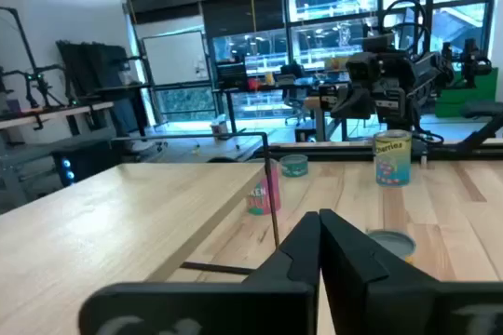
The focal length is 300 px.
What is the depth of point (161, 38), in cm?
473.9
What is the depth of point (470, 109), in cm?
237.1
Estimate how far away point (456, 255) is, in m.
0.375
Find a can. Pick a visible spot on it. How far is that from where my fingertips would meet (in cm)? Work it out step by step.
Where the fingertips would meet: at (317, 223), depth ~ 11.0 cm
Can: at (392, 140), depth ~ 56.2 cm
Ahead = object depth - fingertip depth = 56.2 - 11.0 = 45.2 cm
Right of the fingertips ~ 18.3 cm
Down from the fingertips ~ -7.5 cm
Straight-line distance = sqrt(ahead**2 + right**2 + down**2) = sqrt(45.2**2 + 18.3**2 + (-7.5)**2) = 49.3 cm
